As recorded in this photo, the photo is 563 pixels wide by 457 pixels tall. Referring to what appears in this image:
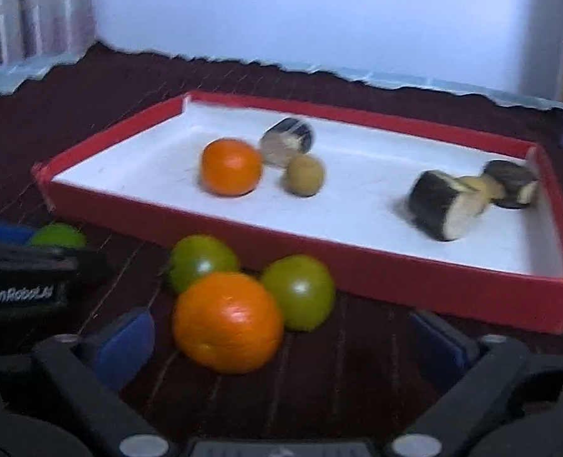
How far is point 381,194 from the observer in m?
0.322

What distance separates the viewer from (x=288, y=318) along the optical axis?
199 millimetres

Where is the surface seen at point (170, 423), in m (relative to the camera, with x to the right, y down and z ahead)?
(-0.042, 0.075, 0.164)

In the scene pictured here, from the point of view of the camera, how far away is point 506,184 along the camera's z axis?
298mm

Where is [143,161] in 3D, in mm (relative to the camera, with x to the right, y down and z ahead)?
(-113, -54, 367)

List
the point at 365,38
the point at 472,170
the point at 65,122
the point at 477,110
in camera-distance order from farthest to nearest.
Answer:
1. the point at 365,38
2. the point at 477,110
3. the point at 65,122
4. the point at 472,170

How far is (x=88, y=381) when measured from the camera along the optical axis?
0.242ft

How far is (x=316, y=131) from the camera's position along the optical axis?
392 millimetres

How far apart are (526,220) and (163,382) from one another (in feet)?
0.828

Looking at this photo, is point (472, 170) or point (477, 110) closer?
point (472, 170)

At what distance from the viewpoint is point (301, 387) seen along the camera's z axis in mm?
182

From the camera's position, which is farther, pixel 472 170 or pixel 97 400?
pixel 472 170

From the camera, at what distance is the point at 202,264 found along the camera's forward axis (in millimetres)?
211

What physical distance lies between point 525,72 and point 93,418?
3.064 ft

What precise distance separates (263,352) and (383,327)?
65 mm

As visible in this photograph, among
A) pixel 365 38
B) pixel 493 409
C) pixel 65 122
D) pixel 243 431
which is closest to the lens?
pixel 493 409

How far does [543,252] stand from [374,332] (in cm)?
12.7

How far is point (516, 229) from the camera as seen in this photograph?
11.11 inches

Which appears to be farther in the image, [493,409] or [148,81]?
[148,81]

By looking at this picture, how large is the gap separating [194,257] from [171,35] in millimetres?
1053

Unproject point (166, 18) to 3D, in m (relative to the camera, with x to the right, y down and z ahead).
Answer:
(-0.297, -0.537, 1.086)

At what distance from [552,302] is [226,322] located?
149 millimetres

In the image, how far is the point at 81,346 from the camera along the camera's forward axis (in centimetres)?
9.5
